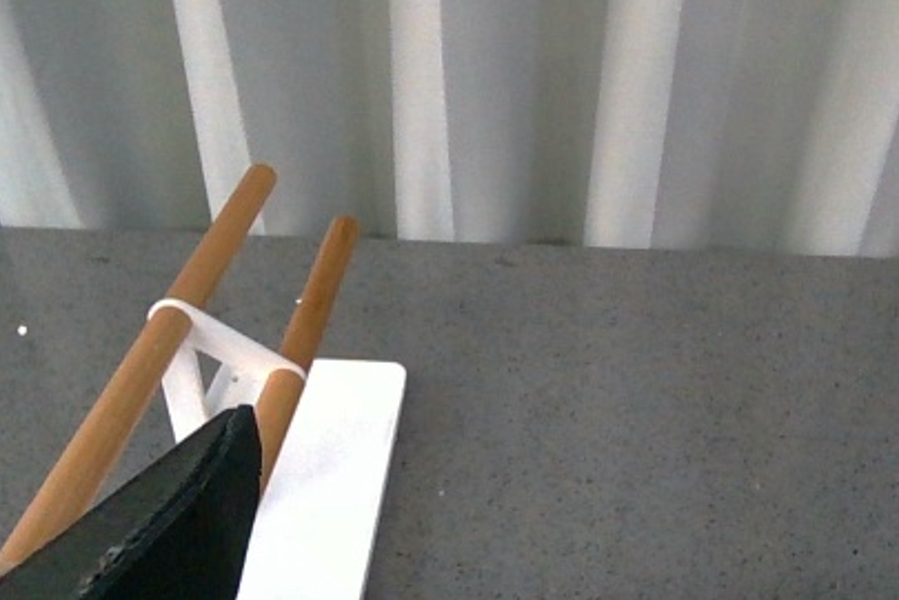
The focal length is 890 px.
**Question:** Needed: the hand-frame displacement taking the fingertips to the white board seen at (x=311, y=583). Report lengths in cm. Digits only. Use signs: + is right and down and forward.
**Answer:** -10.5, 25.0, 19.0

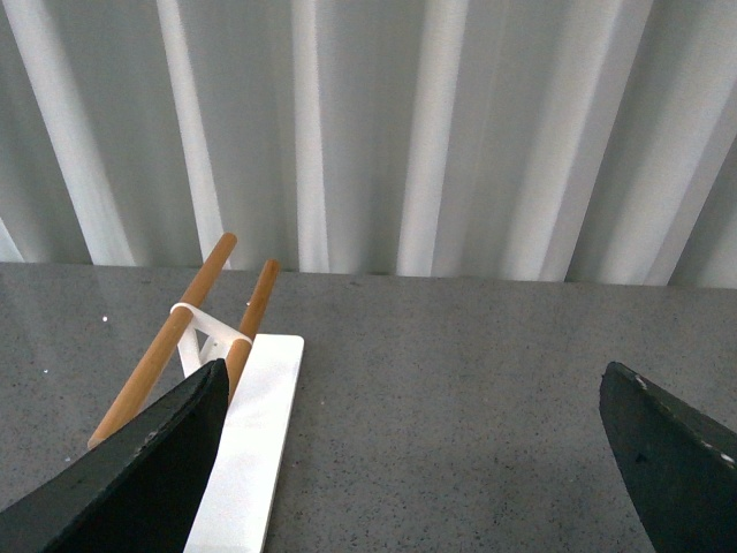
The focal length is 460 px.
**Question:** Needed: the hand-frame displacement taking the fingertips to the white board seen at (x=256, y=449). Report lengths in cm. Digits only. Positive means right and down and forward.
**Answer:** -10.5, 25.0, 19.1

